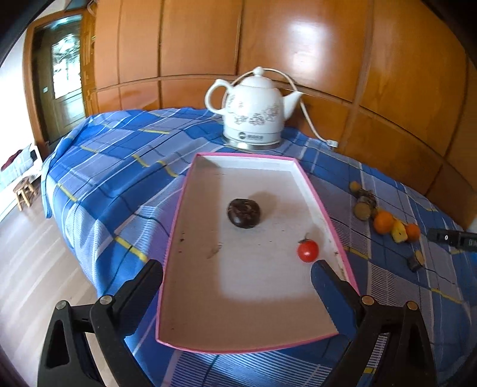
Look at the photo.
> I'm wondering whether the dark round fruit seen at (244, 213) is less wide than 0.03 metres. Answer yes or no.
no
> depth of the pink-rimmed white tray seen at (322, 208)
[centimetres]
Around 23.2 centimetres.
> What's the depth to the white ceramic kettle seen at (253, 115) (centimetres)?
The depth is 35.6 centimetres.
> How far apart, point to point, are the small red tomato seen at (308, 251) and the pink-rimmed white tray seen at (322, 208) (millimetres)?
Best guess: 74 millimetres.
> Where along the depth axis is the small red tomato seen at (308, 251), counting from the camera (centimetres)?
18.9 centimetres, roughly.
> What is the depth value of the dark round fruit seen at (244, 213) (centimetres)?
Roughly 21.7 centimetres.
